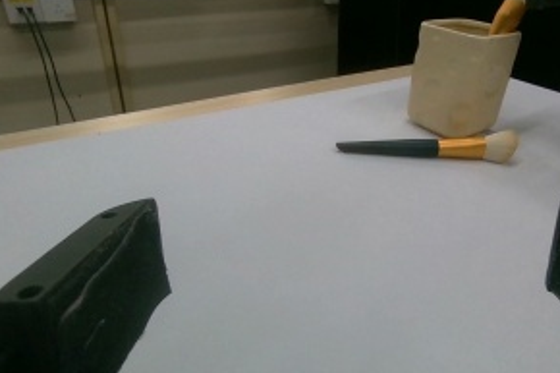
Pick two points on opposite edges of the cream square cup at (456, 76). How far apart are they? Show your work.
True size ≈ 9.8 cm
Edge pixels: (413, 66), (505, 89)
Size in the image = √((505 − 413)² + (89 − 66)²) = 95 px
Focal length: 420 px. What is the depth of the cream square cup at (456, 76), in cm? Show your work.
Depth = focal length × true size / size in the image = 420 × 9.8 / 95 = 43.3 cm
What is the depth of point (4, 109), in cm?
124.5
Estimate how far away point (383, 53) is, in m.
1.491
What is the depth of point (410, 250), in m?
0.287
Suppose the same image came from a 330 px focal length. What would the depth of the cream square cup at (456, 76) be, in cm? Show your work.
Depth = focal length × true size / size in the image = 330 × 9.8 / 95 = 34.0 cm
